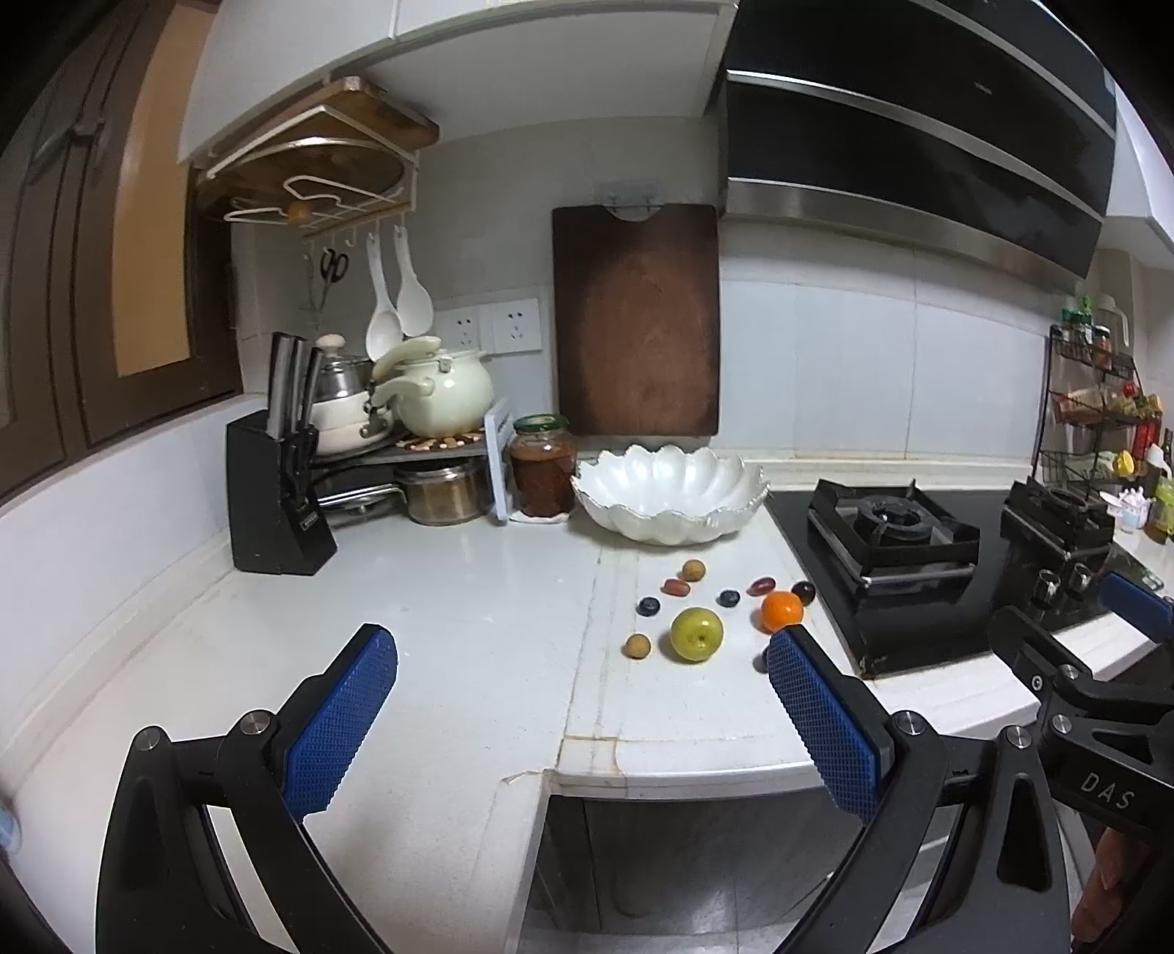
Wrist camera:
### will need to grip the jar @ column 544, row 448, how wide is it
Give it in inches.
I'd estimate 3.7in.

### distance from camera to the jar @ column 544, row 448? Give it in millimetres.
649mm.

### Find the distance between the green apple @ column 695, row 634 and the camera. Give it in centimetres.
It's roughly 36.9cm from the lens.

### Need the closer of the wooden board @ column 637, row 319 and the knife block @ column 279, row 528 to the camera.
The knife block.

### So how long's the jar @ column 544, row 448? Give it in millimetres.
About 153mm, I think.

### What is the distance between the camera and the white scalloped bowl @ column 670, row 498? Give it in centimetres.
Somewhere near 72.0cm.

